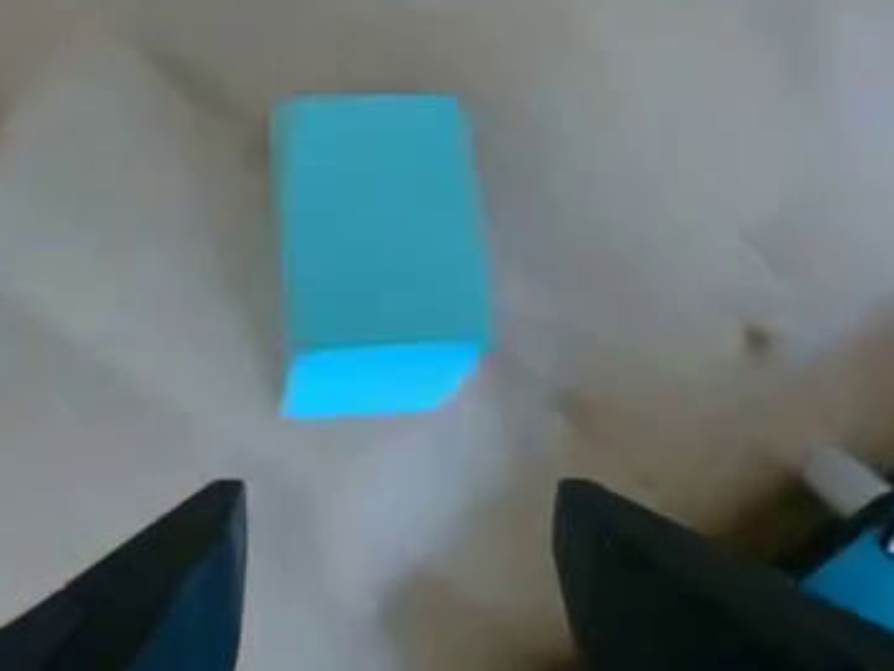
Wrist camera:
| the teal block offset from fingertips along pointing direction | 0.023 metres |
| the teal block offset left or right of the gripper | left: 0.004 metres |
